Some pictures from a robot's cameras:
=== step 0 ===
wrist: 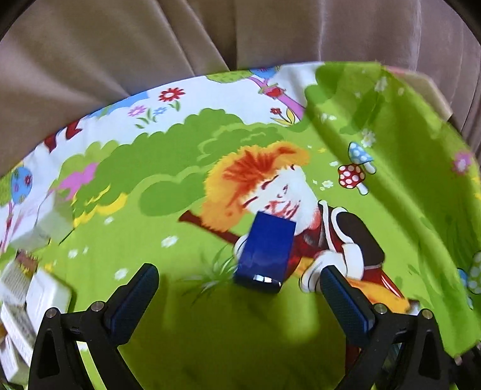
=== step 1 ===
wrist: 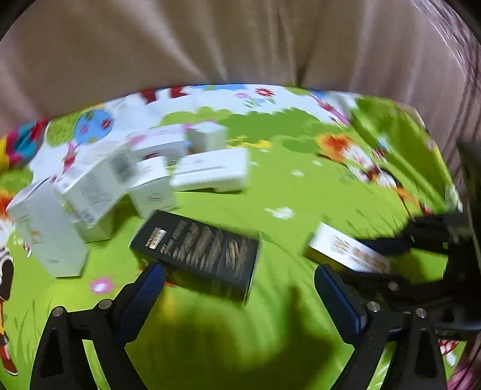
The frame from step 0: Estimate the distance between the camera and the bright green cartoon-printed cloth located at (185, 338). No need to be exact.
Its depth is about 97 mm.
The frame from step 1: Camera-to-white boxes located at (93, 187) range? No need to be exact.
Depth: 115 mm.
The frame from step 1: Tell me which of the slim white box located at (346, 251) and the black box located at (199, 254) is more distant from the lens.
Farther: the slim white box
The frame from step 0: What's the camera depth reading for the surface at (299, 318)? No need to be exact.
102 mm or so.
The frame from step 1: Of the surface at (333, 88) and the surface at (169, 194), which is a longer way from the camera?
My answer is the surface at (333, 88).
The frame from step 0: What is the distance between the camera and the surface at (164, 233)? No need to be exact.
Roughly 154 mm.
